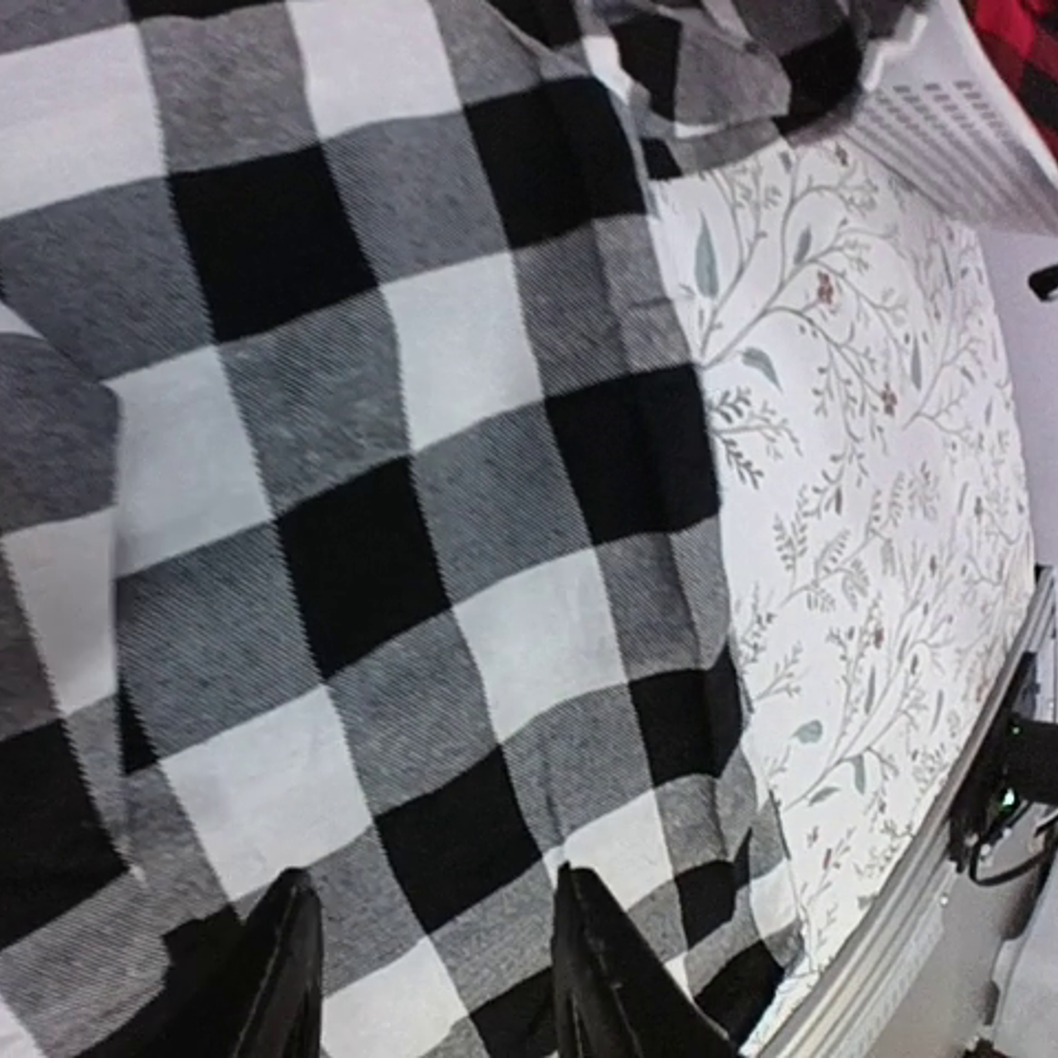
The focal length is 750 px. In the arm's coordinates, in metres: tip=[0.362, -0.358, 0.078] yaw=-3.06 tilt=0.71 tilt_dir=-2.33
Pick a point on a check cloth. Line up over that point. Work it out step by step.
Check cloth: pixel (230, 486)
Spot straight below the gripper: (261, 763)
Offset right in the picture ≈ -0.006 m
Offset up in the picture ≈ 0.060 m
Picture right, in the arm's axes = (cos(yaw), sin(yaw)) = (cos(-3.06), sin(-3.06)) = (-0.997, -0.082)
Picture up, in the arm's axes = (-sin(yaw), cos(yaw)) = (0.082, -0.997)
Move = offset right × picture right + offset up × picture up = -0.006 × (-0.997, -0.082) + 0.060 × (0.082, -0.997) = (0.011, -0.059) m
Goal = tip + move = (0.362, -0.358) + (0.011, -0.059) = (0.373, -0.417) m
Distance to move = √(0.011² + (-0.059)²) = 0.060 m
Lined up already (within 0.02 m)? 0.060 ≥ 0.02, so no
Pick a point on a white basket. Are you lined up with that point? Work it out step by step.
White basket: pixel (940, 120)
Spot straight below the gripper: (261, 763)
Offset right in the picture ≈ 0.263 m
Offset up in the picture ≈ 0.223 m
Picture right, in the arm's axes = (cos(yaw), sin(yaw)) = (cos(-3.06), sin(-3.06)) = (-0.997, -0.082)
Picture up, in the arm's axes = (-sin(yaw), cos(yaw)) = (0.082, -0.997)
Move = offset right × picture right + offset up × picture up = 0.263 × (-0.997, -0.082) + 0.223 × (0.082, -0.997) = (-0.244, -0.244) m
Goal = tip + move = (0.362, -0.358) + (-0.244, -0.244) = (0.118, -0.602) m
Distance to move = √((-0.244)² + (-0.244)²) = 0.345 m
Lined up (within 0.02 m)? 0.345 ≥ 0.02, so no
